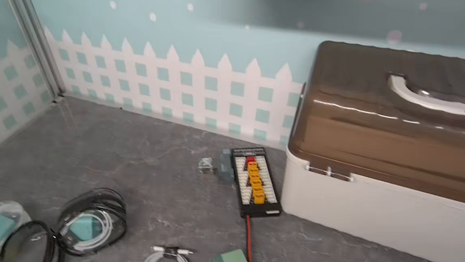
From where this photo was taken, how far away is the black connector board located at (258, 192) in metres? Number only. 0.461
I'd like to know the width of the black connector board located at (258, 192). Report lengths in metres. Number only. 0.066
